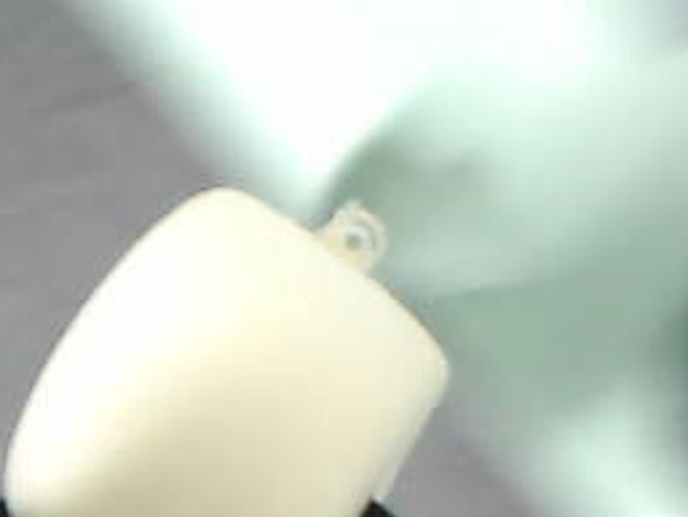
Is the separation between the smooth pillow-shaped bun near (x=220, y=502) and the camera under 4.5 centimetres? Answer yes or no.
no

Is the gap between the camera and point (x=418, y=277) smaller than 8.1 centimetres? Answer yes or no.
no

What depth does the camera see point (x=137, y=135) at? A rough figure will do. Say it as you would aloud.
twenty-six centimetres

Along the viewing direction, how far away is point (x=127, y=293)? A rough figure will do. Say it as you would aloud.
eleven centimetres

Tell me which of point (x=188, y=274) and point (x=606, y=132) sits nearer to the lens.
point (x=188, y=274)

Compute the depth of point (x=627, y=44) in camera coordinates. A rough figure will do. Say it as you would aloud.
eighteen centimetres

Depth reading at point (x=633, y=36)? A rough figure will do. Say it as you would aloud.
eighteen centimetres

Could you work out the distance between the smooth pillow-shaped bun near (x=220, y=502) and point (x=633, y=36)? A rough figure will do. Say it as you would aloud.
ten centimetres

